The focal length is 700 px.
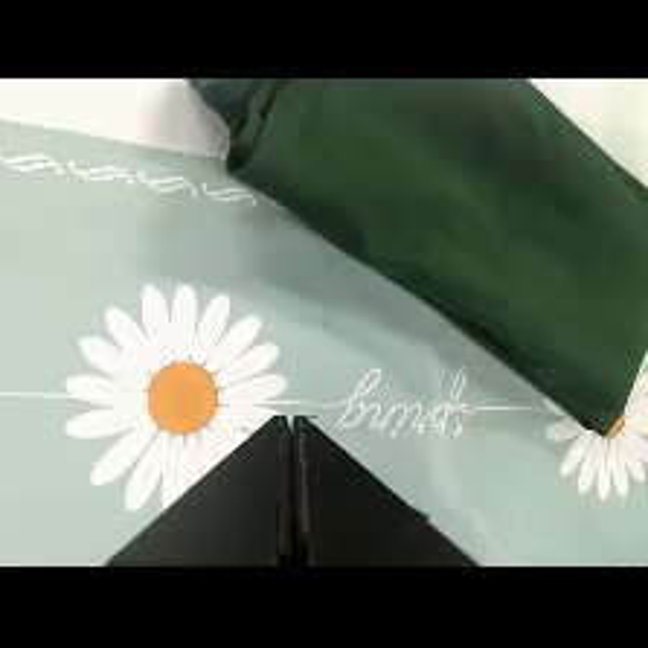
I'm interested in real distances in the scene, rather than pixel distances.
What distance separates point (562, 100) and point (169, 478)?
37.9 centimetres

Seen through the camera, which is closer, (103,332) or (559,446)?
(103,332)

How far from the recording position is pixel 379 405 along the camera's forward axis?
419 mm

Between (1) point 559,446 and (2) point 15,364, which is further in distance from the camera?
(1) point 559,446

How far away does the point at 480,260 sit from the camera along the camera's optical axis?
0.429 meters

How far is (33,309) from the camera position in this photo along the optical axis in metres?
0.332

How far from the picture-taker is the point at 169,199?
0.369 m

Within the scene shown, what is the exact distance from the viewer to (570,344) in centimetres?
45.9

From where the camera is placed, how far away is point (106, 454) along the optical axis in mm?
342

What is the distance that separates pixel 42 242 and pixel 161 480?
0.133 m

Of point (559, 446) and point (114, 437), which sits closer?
point (114, 437)

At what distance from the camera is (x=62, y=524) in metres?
0.330

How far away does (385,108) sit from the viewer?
39.9 centimetres

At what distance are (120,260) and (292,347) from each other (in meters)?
0.106

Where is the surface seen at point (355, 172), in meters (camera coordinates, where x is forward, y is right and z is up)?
(0.391, 0.018, 0.084)

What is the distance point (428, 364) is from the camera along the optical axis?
17.23 inches

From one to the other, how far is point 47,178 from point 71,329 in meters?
0.075

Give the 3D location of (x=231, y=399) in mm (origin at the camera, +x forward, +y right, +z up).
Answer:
(375, -50, -41)

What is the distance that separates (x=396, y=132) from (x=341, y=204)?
54 mm

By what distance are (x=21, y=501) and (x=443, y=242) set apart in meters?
0.268

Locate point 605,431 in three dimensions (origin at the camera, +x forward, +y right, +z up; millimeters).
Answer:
(498, 199, -76)
